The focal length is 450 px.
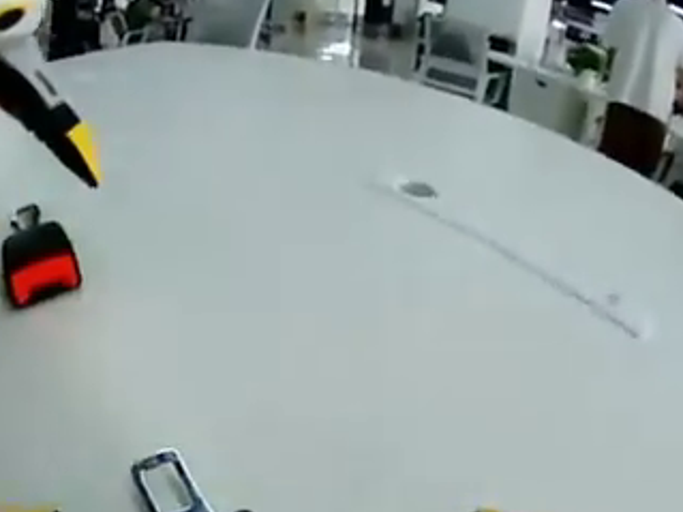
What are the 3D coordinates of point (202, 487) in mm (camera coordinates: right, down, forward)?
(-56, 97, 165)

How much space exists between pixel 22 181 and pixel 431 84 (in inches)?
111.24

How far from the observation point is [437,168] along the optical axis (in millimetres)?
529

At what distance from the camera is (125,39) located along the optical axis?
4.78 metres

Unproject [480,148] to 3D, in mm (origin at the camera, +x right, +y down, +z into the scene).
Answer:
(209, -160, 638)

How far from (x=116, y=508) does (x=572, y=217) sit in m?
0.52

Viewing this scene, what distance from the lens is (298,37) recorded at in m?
5.76

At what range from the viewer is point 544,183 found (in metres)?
0.56

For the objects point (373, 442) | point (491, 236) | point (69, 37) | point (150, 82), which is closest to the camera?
point (373, 442)

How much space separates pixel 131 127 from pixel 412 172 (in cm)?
38.4

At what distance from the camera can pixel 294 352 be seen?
0.24m

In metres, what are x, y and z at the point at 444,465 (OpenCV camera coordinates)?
(0.052, 0.095, 0.194)

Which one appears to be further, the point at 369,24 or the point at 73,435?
the point at 369,24

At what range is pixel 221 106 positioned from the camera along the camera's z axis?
2.242 ft

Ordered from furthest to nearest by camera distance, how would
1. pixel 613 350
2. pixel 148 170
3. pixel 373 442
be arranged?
pixel 148 170 > pixel 613 350 > pixel 373 442

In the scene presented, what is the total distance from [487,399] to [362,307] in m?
0.10

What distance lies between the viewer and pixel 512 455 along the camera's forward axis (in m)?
0.20

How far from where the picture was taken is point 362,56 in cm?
549.7

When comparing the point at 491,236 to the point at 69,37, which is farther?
the point at 69,37

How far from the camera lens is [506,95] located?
2.92 meters

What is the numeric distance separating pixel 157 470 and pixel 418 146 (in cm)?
52.5

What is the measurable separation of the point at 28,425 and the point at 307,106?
0.65 m

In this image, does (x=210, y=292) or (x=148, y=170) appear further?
(x=148, y=170)
